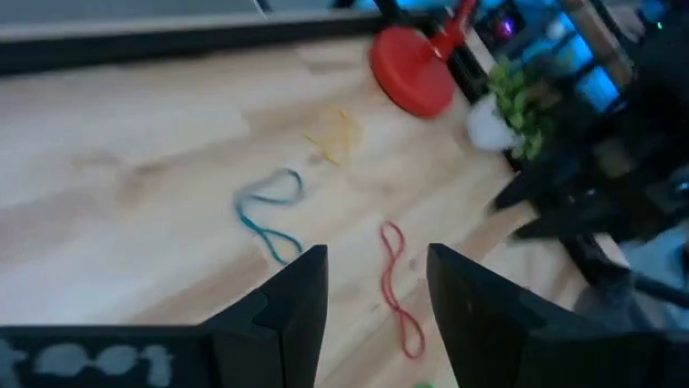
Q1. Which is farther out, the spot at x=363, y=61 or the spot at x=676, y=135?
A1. I'd go with the spot at x=363, y=61.

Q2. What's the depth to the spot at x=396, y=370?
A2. 34.1cm, roughly.

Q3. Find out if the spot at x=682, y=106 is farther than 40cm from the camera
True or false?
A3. False

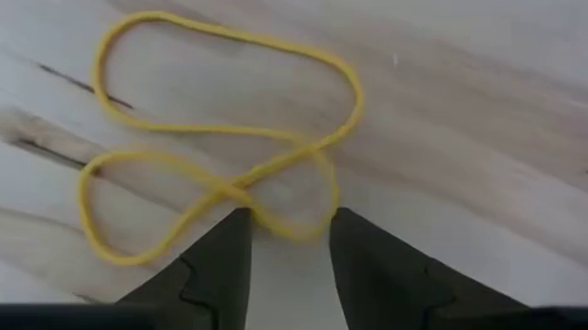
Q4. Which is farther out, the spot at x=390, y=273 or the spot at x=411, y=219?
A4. I'd go with the spot at x=411, y=219.

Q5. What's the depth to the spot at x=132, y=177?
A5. 10.7cm, roughly.

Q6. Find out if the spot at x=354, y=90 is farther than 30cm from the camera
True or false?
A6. False

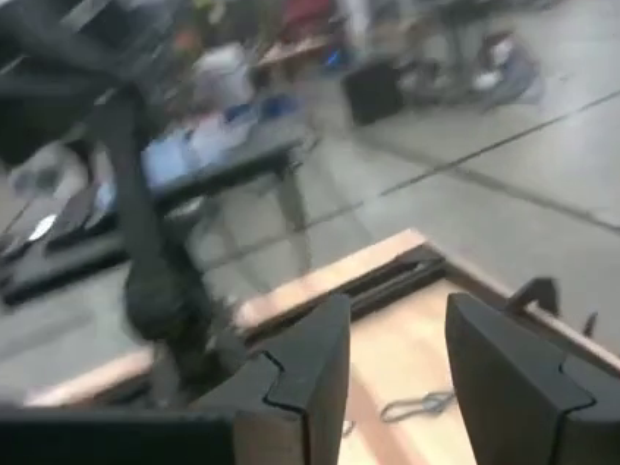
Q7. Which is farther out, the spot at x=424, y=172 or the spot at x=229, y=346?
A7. I'd go with the spot at x=424, y=172.

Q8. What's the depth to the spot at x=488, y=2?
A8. 456.2cm, roughly.

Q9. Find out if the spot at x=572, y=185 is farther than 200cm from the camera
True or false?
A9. True

